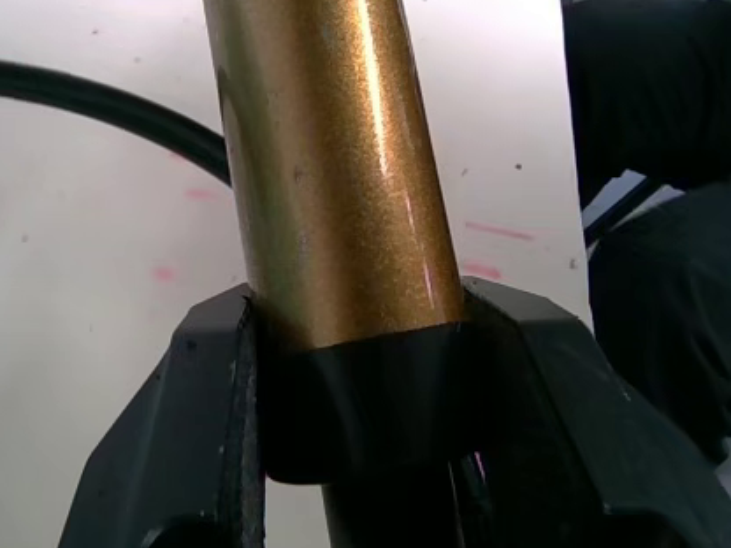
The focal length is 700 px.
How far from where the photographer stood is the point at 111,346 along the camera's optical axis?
0.526 feet

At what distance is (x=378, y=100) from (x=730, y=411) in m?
0.539

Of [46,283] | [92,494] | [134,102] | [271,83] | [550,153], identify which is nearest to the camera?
[92,494]

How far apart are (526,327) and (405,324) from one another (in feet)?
0.044

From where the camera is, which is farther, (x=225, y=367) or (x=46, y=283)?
(x=46, y=283)

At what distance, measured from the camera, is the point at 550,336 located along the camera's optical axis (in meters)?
0.074

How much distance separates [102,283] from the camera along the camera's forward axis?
0.173 m

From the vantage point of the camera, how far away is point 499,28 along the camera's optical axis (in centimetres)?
32.7

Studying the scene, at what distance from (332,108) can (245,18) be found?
0.017m

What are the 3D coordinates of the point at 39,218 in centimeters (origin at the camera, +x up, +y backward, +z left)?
(1.5, -18.4, 9.0)

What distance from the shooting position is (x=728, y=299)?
0.516 metres

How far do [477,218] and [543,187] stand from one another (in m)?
0.033

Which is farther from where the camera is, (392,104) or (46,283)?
(46,283)

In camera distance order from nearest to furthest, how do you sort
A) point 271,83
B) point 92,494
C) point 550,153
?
1. point 92,494
2. point 271,83
3. point 550,153

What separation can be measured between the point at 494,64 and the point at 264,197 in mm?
243

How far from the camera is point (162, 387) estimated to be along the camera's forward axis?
6.9 centimetres

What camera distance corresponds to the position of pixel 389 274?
81mm

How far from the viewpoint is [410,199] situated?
84mm

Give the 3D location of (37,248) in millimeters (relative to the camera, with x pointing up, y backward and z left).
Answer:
(7, -177, 87)

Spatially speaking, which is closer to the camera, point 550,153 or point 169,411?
point 169,411

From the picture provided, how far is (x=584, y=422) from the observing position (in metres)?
0.065

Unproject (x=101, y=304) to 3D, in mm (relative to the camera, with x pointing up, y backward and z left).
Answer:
(-8, -168, 66)
